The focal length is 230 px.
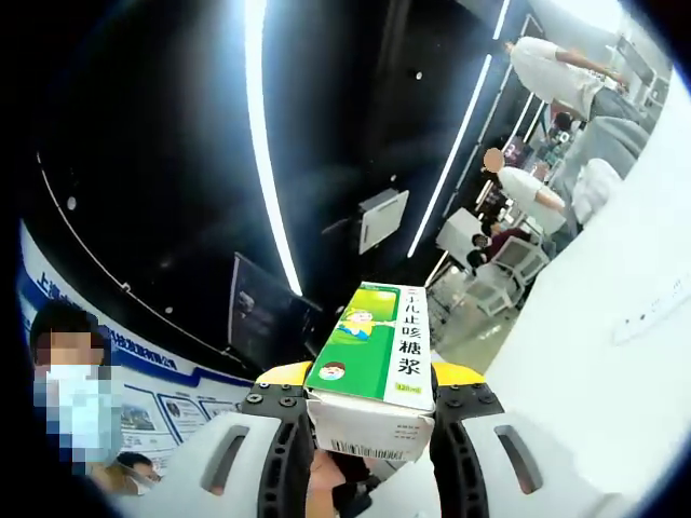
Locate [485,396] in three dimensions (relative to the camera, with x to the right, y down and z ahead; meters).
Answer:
(0.044, 0.050, 0.067)

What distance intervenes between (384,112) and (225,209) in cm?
215.4

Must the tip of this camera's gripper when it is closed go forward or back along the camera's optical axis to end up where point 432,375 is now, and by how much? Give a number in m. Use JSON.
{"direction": "back", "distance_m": 0.038}

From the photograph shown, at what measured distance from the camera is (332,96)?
1.83 metres

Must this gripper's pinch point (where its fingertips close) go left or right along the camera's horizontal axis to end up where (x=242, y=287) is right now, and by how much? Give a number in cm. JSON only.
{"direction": "left", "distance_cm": 47.8}

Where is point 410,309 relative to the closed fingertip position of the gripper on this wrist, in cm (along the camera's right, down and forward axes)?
(1.6, -2.6, 1.5)

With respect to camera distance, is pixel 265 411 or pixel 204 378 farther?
pixel 204 378

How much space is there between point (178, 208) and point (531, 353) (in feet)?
8.44

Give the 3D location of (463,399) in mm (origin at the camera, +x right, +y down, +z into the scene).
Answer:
(35, 51, 68)

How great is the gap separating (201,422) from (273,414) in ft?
9.26

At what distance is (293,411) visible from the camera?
0.06 m

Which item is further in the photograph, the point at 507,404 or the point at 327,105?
the point at 327,105

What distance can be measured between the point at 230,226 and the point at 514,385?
8.442 feet

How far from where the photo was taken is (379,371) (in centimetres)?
9.1

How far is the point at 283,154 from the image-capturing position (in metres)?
1.97

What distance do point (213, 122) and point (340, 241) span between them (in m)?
2.54

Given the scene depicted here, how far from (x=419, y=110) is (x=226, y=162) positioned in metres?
2.58

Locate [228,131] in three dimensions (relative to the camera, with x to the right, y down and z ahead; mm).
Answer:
(-1206, -1142, 1463)

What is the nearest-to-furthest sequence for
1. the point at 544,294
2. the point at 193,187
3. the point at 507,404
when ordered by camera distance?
the point at 507,404 → the point at 544,294 → the point at 193,187

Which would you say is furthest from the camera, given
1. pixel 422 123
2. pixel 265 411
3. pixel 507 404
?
pixel 422 123

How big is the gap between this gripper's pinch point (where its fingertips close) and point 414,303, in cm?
4.0

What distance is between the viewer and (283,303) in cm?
73.5

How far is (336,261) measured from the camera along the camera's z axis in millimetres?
3814

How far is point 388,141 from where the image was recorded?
2.77m

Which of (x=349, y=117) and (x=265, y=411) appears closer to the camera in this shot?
(x=265, y=411)

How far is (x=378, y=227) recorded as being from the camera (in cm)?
377.3

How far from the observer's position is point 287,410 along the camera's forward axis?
6.3 centimetres
